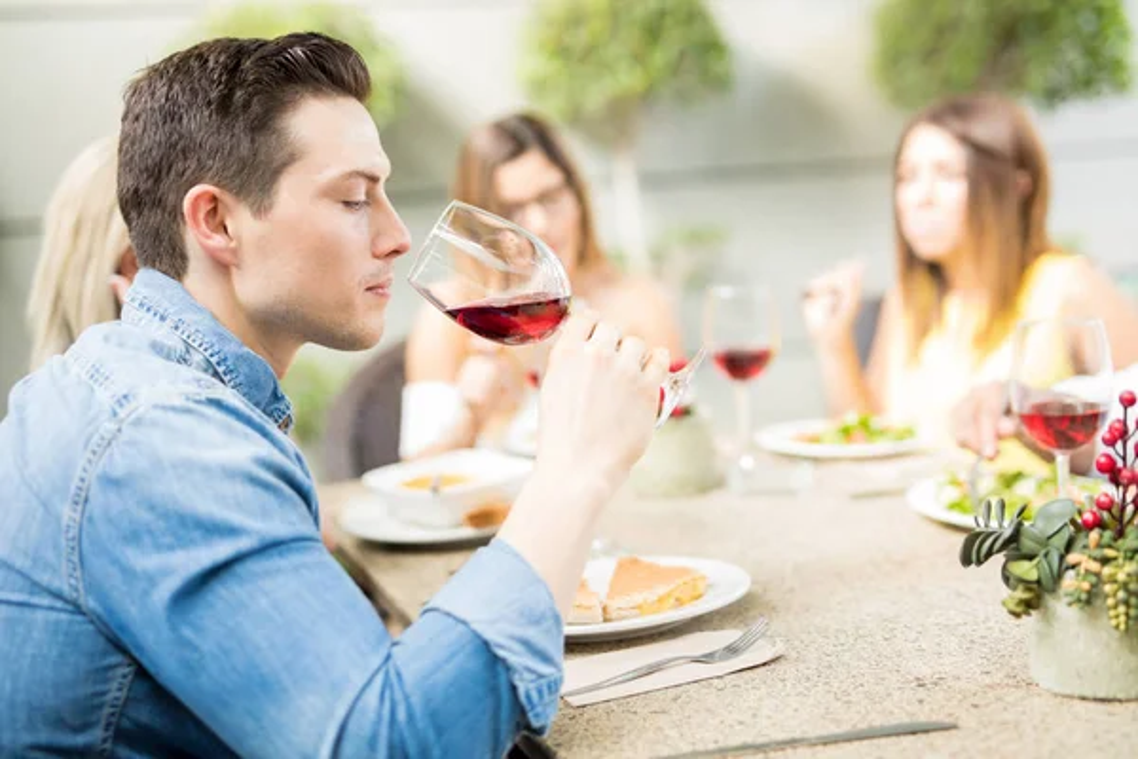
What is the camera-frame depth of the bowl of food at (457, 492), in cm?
197.3
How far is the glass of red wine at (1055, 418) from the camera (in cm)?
148.9
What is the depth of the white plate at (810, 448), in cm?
236.5
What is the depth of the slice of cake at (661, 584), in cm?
141.7
